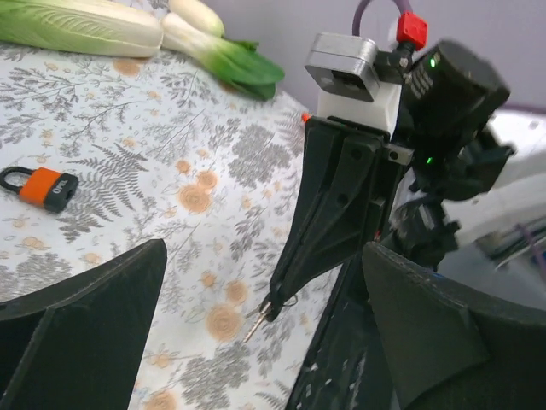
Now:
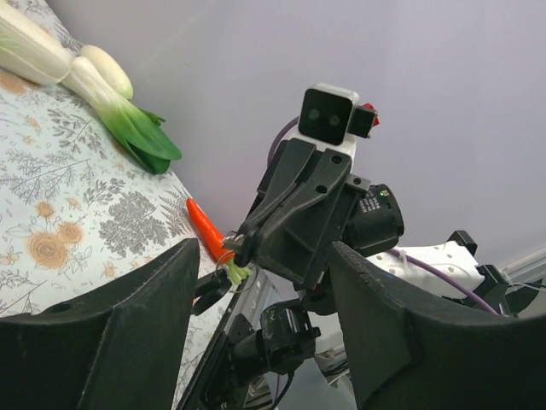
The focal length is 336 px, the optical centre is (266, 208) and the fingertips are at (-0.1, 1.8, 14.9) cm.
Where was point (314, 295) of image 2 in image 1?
[437, 188]
